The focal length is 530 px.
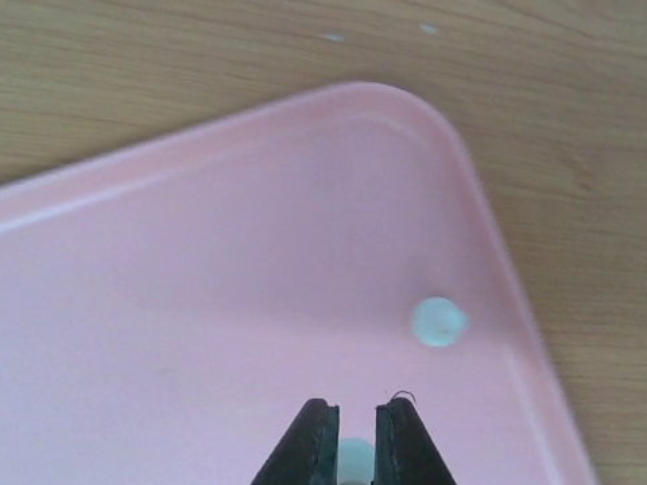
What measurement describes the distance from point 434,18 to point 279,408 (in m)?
0.148

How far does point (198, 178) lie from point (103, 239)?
36 mm

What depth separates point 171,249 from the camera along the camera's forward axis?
173 mm

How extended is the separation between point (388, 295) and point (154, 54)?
11.6 centimetres

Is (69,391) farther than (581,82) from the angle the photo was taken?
No

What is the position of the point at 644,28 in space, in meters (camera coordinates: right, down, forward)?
(0.123, -0.082, 0.194)

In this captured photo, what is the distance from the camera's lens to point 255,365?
16.8 centimetres

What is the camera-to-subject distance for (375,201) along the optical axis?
177 millimetres

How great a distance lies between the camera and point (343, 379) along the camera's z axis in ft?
0.549

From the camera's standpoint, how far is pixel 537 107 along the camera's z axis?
0.615 feet

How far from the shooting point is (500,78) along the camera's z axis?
7.43 inches

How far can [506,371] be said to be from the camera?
168mm

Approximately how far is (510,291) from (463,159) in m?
0.045

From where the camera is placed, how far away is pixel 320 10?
0.191m

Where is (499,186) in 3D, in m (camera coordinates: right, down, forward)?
(0.062, -0.020, 0.182)

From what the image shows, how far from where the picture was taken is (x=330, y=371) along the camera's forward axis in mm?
168

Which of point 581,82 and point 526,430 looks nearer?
point 526,430

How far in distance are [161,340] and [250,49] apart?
0.340 ft

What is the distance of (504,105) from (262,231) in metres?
0.098

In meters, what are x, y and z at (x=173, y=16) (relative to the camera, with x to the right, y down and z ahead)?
(-0.053, -0.080, 0.189)
